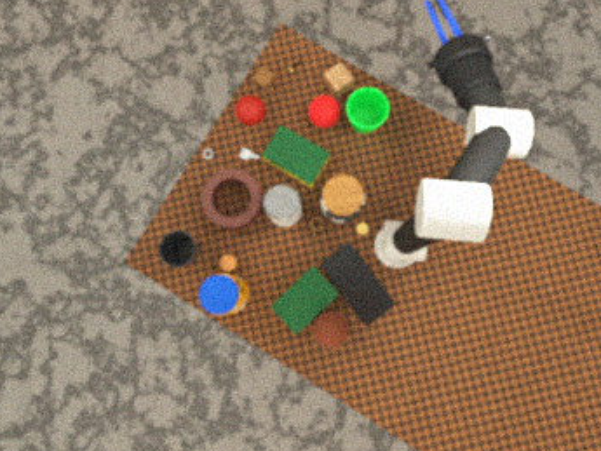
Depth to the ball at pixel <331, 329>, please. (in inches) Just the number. 43.5
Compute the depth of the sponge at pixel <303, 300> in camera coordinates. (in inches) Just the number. 45.2
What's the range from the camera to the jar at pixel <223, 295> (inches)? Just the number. 40.9
